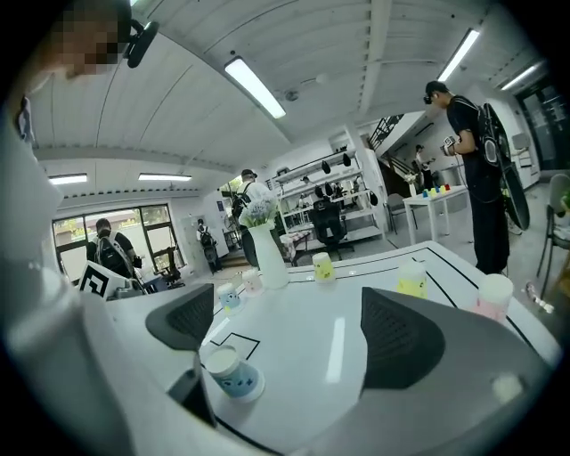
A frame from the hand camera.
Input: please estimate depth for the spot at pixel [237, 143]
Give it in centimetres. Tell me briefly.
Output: The distance from the camera to the spot at pixel [237, 143] is 275.6 cm.
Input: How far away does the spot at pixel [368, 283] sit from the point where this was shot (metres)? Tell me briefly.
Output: The spot at pixel [368, 283] appears at a camera distance of 0.322 m.
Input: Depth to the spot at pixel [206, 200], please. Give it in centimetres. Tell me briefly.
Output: Looking through the camera, the spot at pixel [206, 200] is about 498.8 cm away.
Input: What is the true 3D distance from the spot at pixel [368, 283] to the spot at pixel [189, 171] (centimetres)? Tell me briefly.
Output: Going straight from the spot at pixel [368, 283] to the spot at pixel [189, 171] covers 420.6 cm.
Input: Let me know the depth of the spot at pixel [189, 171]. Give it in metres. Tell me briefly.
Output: The camera sees the spot at pixel [189, 171] at a depth of 3.047 m.
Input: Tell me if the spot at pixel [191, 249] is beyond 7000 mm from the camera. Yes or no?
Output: no
